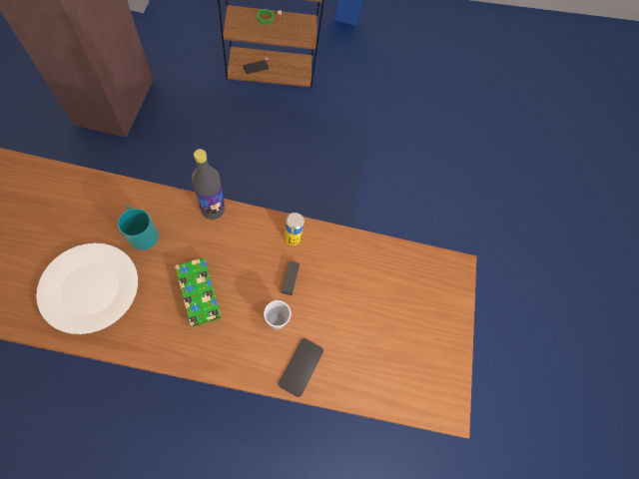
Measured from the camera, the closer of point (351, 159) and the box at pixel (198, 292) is the box at pixel (198, 292).
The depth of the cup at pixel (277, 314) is 4 feet.
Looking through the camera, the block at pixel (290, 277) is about 4 feet away.
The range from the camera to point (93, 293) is 4 feet.
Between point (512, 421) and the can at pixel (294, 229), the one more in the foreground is the can at pixel (294, 229).
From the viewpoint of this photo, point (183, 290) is 4 feet away.
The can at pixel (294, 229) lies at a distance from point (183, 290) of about 1 foot.
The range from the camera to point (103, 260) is 4 feet.
